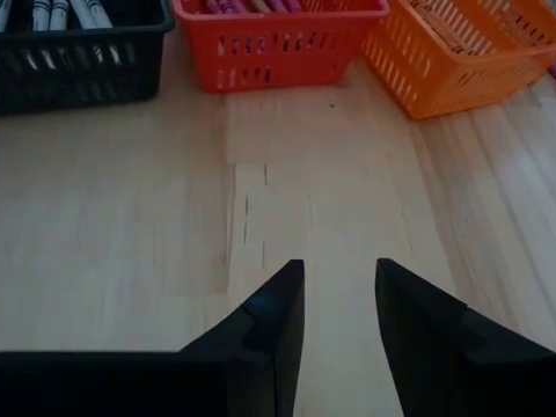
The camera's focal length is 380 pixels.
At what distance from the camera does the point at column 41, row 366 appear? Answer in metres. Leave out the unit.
0.036
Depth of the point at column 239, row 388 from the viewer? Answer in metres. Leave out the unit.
0.040
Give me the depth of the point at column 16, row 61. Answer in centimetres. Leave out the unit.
16.9
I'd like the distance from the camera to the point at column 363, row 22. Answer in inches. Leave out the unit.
7.7
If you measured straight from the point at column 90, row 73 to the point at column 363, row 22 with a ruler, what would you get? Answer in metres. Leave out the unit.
0.140
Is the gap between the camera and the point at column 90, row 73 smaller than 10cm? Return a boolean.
false
